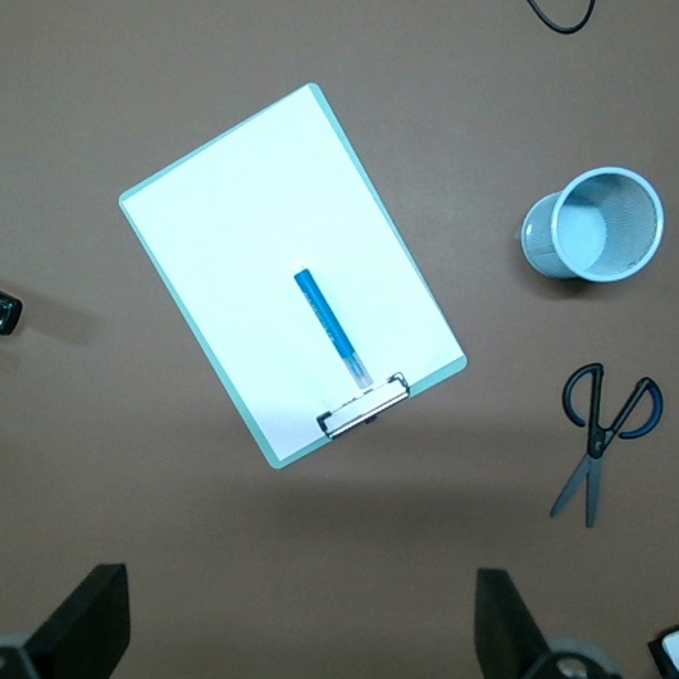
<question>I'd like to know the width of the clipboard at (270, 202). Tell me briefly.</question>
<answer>I'd estimate 8.6 inches.</answer>
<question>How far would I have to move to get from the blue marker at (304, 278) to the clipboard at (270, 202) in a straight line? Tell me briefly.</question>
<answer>Roughly 3.2 inches.</answer>
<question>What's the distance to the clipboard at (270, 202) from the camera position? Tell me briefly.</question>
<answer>I'd say 22.3 inches.</answer>
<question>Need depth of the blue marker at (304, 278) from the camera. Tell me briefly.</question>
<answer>22.0 inches, roughly.</answer>
